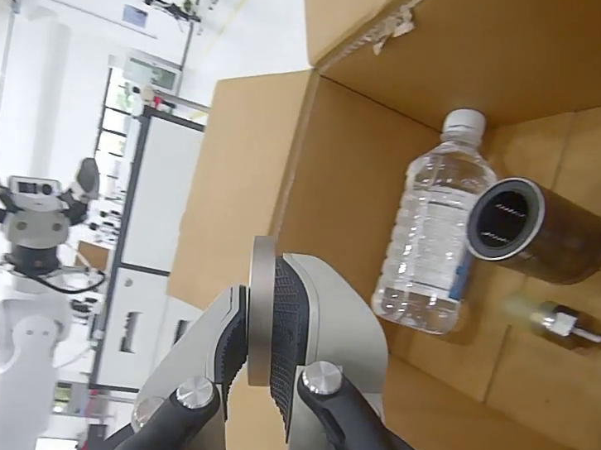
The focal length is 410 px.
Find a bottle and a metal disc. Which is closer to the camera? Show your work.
Bottle: pixel (426, 263), depth ≈ 31.8 cm
Metal disc: pixel (264, 303), depth ≈ 12.8 cm
Depths: 12.8 < 31.8
Closer to the camera: metal disc
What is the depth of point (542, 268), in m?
0.244
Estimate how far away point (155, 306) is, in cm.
101.3
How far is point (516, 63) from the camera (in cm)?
24.1
